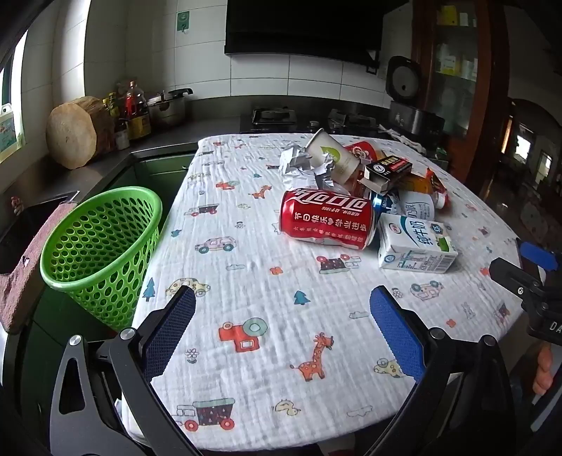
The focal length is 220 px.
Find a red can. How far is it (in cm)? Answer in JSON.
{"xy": [313, 216], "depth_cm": 24.0}
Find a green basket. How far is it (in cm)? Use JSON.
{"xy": [104, 257], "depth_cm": 37.7}
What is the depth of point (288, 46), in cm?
85.6
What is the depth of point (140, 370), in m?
0.05
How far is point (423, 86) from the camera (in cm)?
94.3
